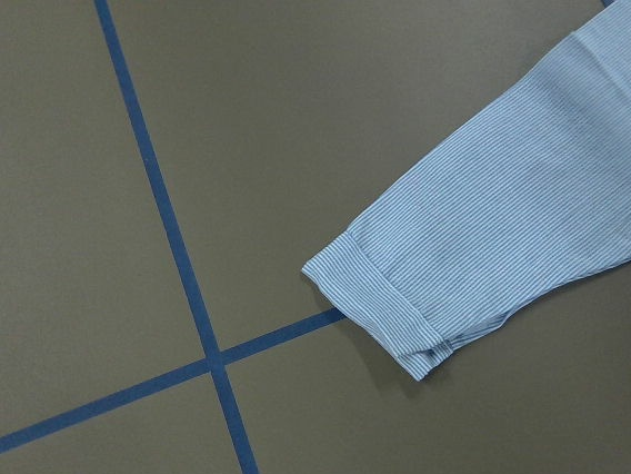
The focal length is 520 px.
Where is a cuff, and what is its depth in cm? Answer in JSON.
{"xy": [344, 273], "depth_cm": 36.4}
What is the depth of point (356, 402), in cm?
34.8
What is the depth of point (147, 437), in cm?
34.0
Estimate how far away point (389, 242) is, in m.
0.373
